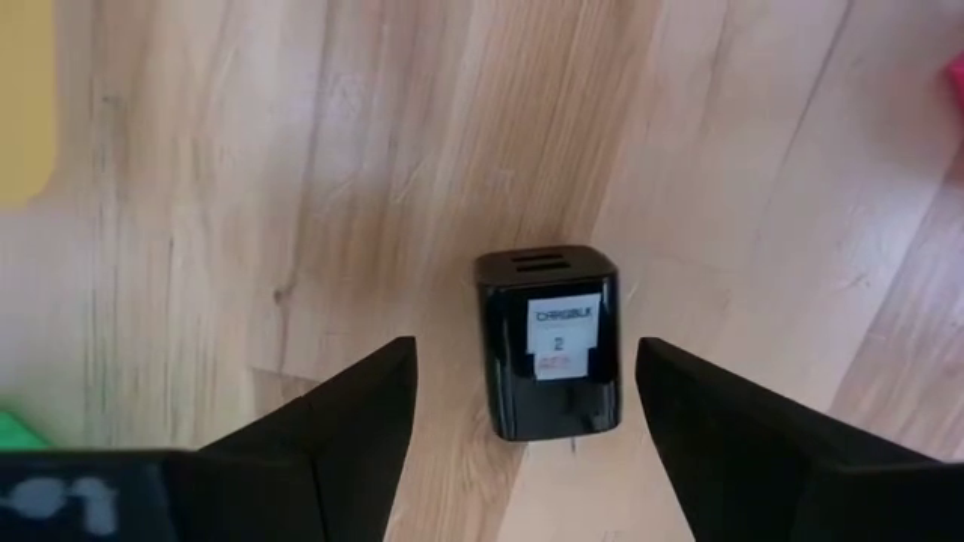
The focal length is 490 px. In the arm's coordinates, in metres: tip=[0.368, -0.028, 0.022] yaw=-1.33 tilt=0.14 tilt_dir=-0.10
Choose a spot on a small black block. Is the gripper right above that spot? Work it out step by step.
Small black block: pixel (550, 362)
Spot straight below the gripper: (530, 361)
Gap right in the picture ≈ 0.005 m
Gap up in the picture ≈ 0.002 m
Picture right, in the arm's axes = (cos(yaw), sin(yaw)) = (cos(-1.33), sin(-1.33)) = (0.238, -0.971)
Picture up, in the arm's axes = (-sin(yaw), cos(yaw)) = (0.971, 0.238)
Move = gap right × picture right + gap up × picture up = 0.005 × (0.238, -0.971) + 0.002 × (0.971, 0.238) = (0.003, -0.004) m
New position = tip + move = (0.368, -0.028) + (0.003, -0.004) = (0.371, -0.032) m
Length of the move = √(0.003² + (-0.004)²) = 0.005 m
Lined up (within 0.02 m)? 0.005 < 0.02, so yes
